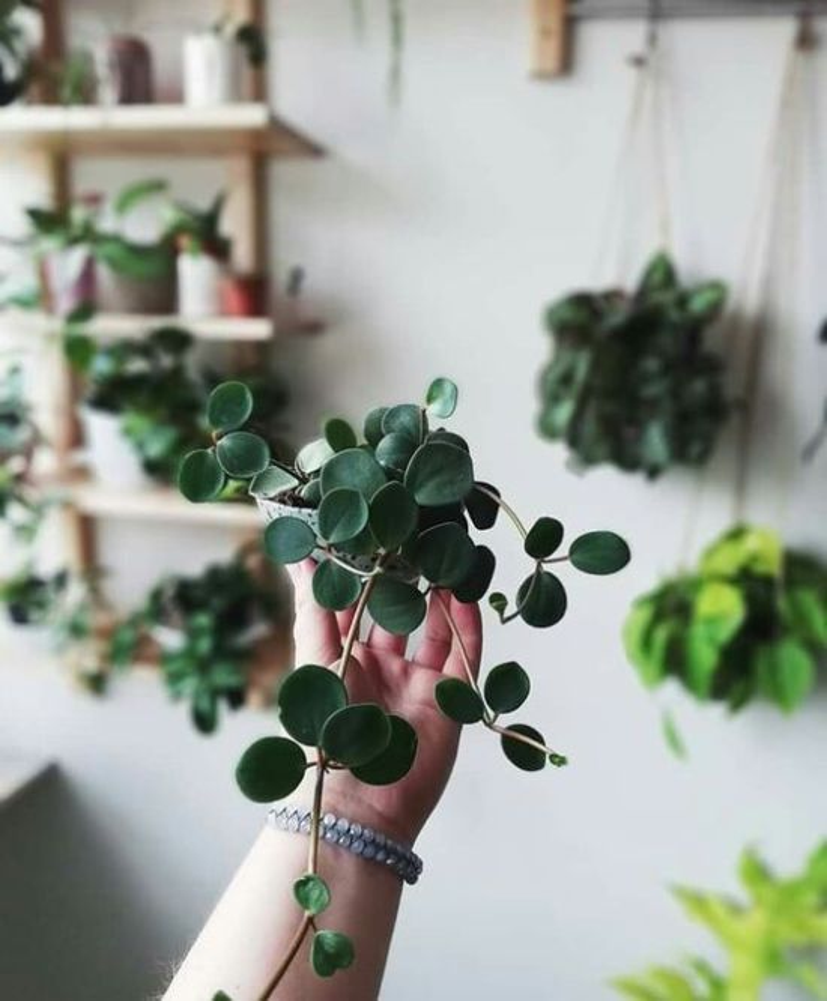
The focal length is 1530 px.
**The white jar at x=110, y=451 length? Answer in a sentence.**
I'd put the white jar at x=110, y=451 at 0.13 meters.

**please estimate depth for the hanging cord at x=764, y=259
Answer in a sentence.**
The depth is 1.97 meters.

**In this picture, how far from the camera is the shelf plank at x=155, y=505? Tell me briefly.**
Looks like 2.08 meters.

